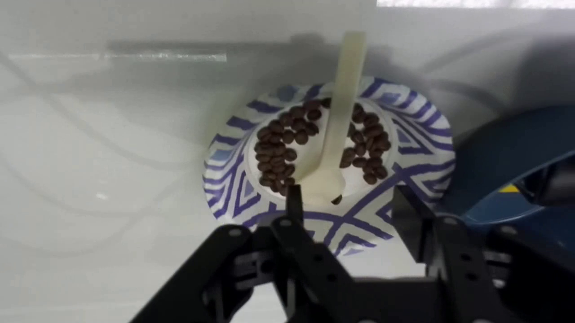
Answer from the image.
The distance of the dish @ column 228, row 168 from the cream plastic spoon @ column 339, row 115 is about 7.3 centimetres.
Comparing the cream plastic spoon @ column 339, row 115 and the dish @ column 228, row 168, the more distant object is the dish.
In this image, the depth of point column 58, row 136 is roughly 20.1 centimetres.
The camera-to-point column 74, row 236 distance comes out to 26.8 centimetres.
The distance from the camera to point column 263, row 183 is 23.5 centimetres.
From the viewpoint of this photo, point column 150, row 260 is 29.9 centimetres away.
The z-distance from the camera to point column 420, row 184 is 21.3 centimetres.
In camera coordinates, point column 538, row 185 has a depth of 18.9 centimetres.
